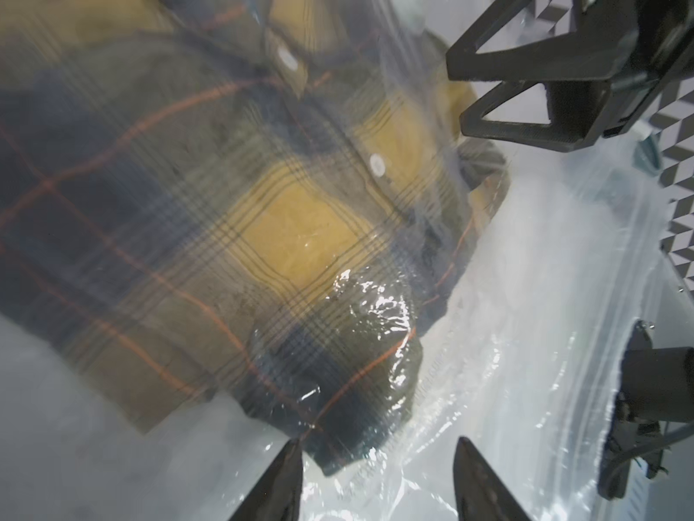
What's the camera's distance to the spot at pixel (469, 459)? (in cm) Digits only. 7.7
Of the spot at pixel (475, 64) and the spot at pixel (39, 40), which one is farther from the camera? spot at pixel (475, 64)
What's the distance to the spot at pixel (14, 294) from the camera position? (in cm) Digits only. 10.2
Depth of the spot at pixel (442, 466) from the viewer? (in cm) Digits only. 18.2
Estimate the distance between the camera and the spot at pixel (218, 377). (in cm) Digits only. 12.3
